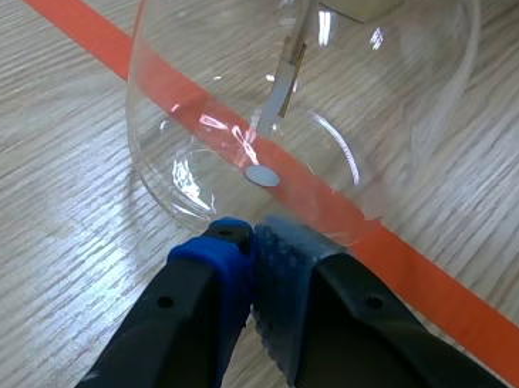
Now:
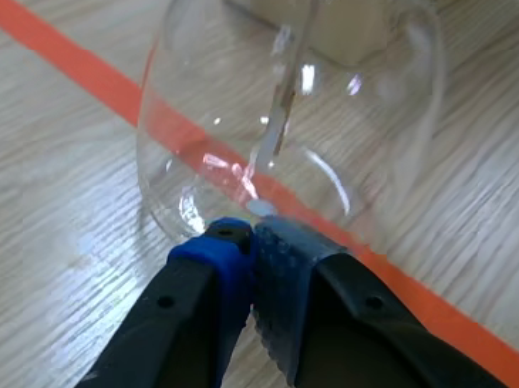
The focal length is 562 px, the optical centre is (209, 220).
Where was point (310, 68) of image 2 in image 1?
[327, 17]
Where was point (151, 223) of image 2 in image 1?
[141, 189]
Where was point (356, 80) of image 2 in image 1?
[378, 33]
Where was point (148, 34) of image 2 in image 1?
out of view
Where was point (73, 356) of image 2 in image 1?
[50, 334]
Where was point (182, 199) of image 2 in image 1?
[176, 164]
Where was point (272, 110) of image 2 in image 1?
[279, 67]
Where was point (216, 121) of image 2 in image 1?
[216, 78]
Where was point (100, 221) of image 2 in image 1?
[85, 184]
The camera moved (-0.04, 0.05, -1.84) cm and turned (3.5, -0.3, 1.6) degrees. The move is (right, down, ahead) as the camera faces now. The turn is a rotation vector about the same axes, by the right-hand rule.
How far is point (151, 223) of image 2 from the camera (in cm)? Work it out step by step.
Same point in image 1: (141, 189)
Lens distortion: small
Without the rotation = (141, 189) rotated by (-3.5, 0.3, -1.6) degrees = (144, 225)
Shift in x = 144 - 151 = -7 px, too small to triangulate
Depth: about 20.8 cm
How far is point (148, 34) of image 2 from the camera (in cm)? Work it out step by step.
Same point in image 1: out of view, so can't triangulate
Depth: about 28.6 cm
